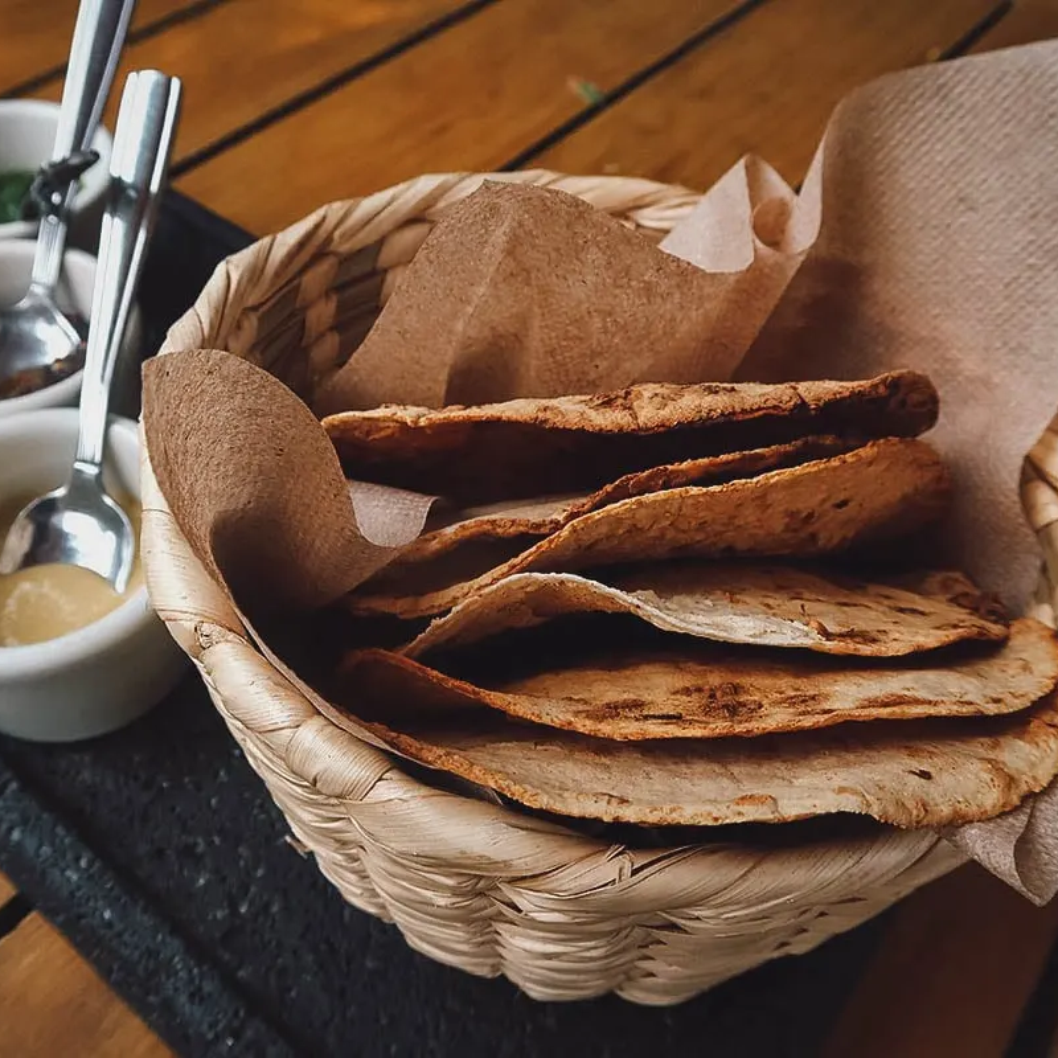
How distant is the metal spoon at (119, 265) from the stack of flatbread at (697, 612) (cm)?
19.3

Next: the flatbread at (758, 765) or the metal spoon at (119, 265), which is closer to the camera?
flatbread

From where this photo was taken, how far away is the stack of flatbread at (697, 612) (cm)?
21.8

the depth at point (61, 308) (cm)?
37.6

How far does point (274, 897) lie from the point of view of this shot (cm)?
27.7

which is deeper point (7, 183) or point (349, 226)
point (7, 183)

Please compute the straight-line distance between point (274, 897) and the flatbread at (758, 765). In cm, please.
12.3

